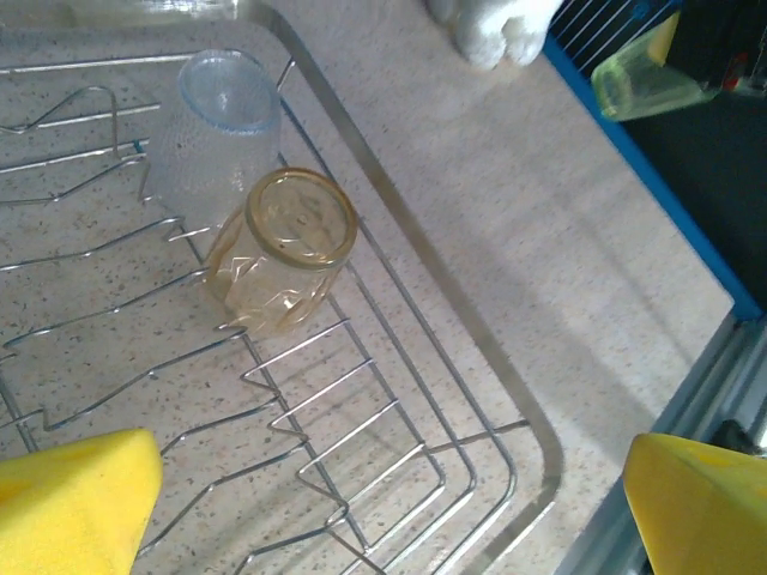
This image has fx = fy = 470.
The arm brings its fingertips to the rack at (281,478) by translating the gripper 2.5 in left, 5.9 in down and 4.8 in forward.
